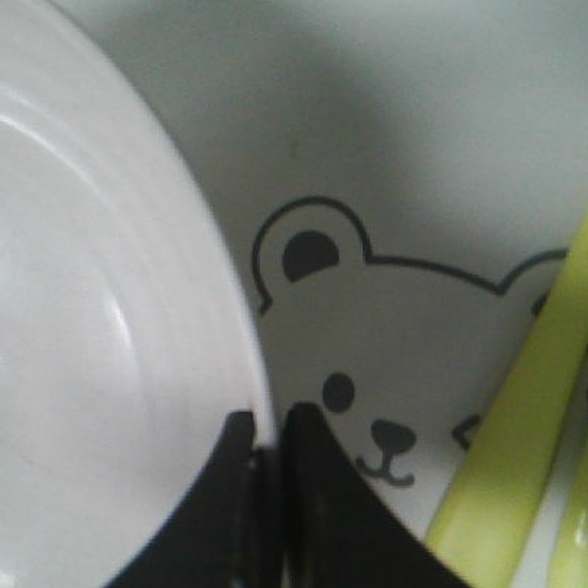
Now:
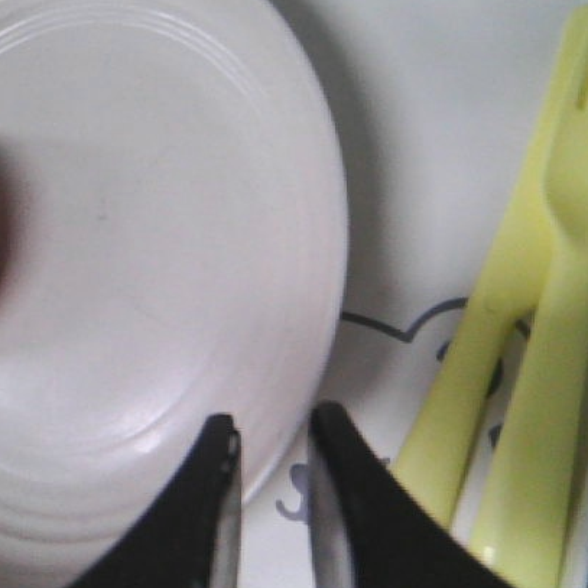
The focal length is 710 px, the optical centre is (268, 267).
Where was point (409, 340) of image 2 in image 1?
[502, 293]
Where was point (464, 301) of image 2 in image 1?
[564, 253]
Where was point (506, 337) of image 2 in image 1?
out of view
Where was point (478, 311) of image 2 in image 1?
[579, 264]
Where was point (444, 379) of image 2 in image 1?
[541, 332]
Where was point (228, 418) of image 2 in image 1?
on the gripper
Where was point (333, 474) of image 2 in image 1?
on the gripper
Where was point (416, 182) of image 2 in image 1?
[510, 126]
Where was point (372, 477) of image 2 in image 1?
on the gripper
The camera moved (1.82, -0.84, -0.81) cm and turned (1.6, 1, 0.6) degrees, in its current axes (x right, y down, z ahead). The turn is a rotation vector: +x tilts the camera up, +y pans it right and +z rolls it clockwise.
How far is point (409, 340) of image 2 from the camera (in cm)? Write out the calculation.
Same point in image 1: (502, 293)
Lens distortion: small
Corrected for the turn = (502, 293) rotated by (-1.6, -1, -0.6) degrees = (489, 310)
Shift in x = 489 - 409 = 80 px
Pixels from centre = 489 - 268 = 221 px
Depth = (focal length * move right - pixels from centre * move ahead) / shift = (710 * 1.82 - 221 * (-0.81)) / 80 = (1292.2 - (-179.01)) / 80 = 1471.21 / 80 = 18.4 cm
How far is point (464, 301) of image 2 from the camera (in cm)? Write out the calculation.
Same point in image 1: (564, 253)
Lens distortion: small
Corrected for the turn = (564, 253) rotated by (-1.6, -1, -0.6) degrees = (549, 270)
Shift in x = 549 - 464 = 85 px
Pixels from centre = 549 - 268 = 281 px
Depth = (focal length * move right - pixels from centre * move ahead) / shift = (710 * 1.82 - 281 * (-0.81)) / 85 = (1292.2 - (-227.61)) / 85 = 1519.81 / 85 = 17.9 cm
